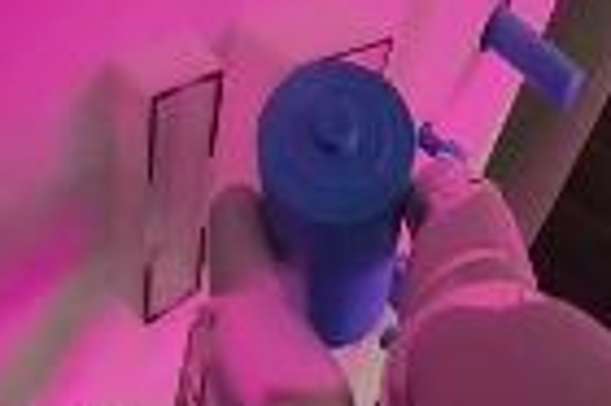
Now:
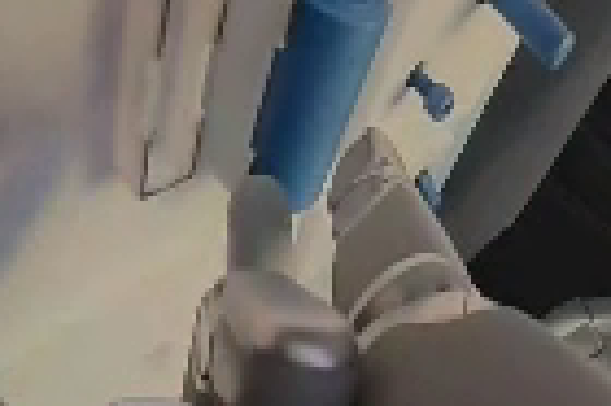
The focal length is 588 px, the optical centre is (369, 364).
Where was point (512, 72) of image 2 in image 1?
[516, 111]
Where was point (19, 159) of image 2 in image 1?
[13, 308]
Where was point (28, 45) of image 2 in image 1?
[8, 193]
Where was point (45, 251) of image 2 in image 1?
[53, 391]
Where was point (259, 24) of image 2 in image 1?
[254, 127]
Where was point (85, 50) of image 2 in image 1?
[70, 185]
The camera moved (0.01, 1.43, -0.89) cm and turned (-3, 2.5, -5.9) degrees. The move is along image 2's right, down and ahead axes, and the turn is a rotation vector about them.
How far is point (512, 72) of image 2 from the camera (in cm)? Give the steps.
Same point in image 1: (516, 111)
Lens distortion: too large to triangulate
Estimated depth: about 38.7 cm
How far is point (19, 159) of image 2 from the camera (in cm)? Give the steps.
Same point in image 1: (13, 308)
Lens distortion: too large to triangulate
Estimated depth: about 11.9 cm
